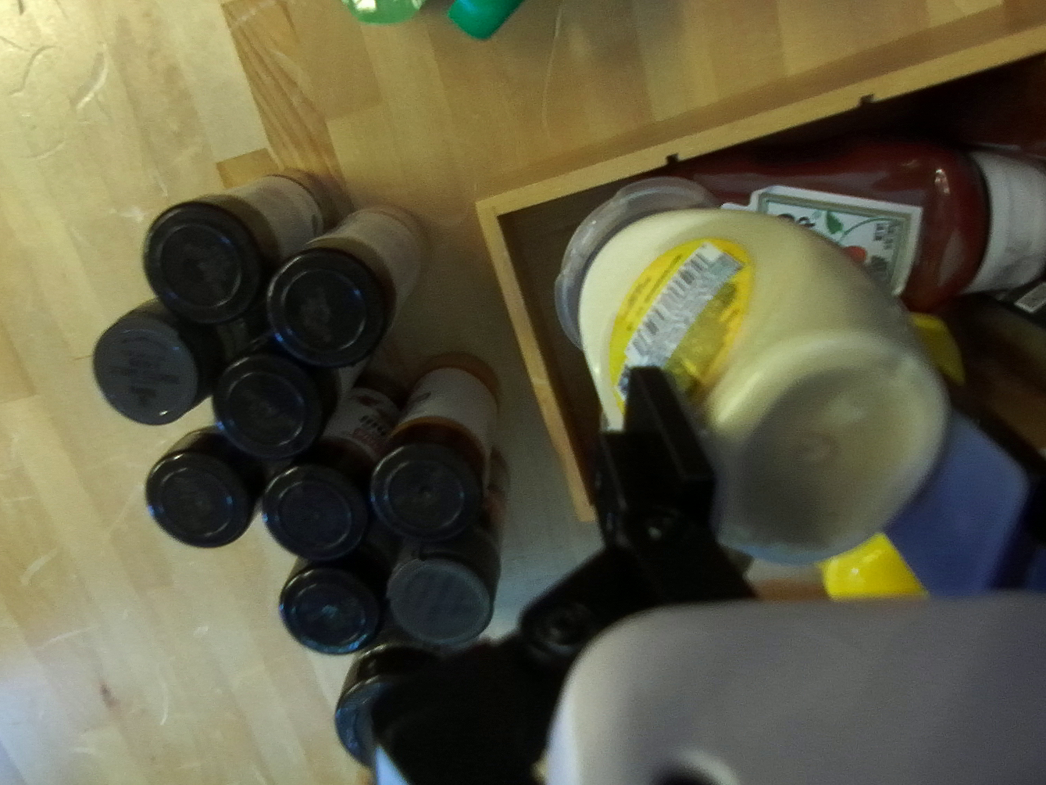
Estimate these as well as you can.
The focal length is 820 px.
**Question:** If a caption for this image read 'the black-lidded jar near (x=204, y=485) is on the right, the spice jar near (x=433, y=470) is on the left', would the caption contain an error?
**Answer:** yes

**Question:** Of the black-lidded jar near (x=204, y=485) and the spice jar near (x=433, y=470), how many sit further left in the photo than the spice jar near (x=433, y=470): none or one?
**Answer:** one

